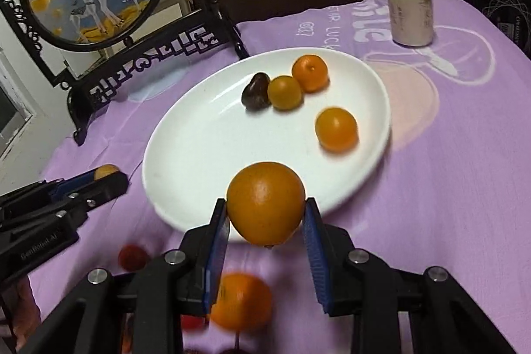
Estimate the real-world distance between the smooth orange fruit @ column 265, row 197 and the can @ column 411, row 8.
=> 314mm.
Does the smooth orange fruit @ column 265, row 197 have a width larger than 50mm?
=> Nope.
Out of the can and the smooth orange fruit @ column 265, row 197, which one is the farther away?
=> The can.
